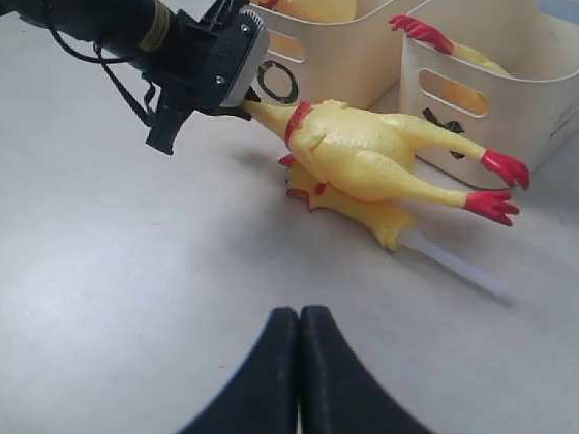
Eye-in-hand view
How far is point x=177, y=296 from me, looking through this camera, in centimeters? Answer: 46.9 cm.
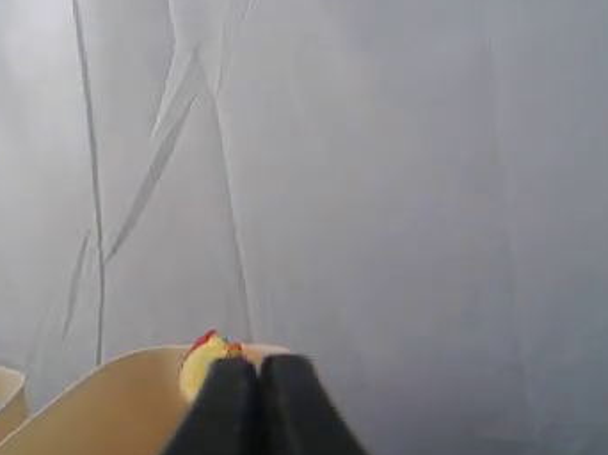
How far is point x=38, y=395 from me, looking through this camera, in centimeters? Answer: 91.0 cm.
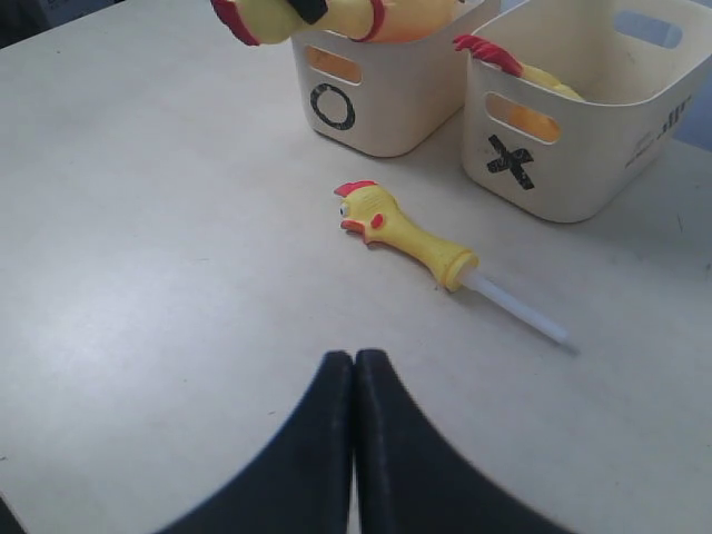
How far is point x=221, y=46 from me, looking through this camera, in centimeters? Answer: 83.1 cm.
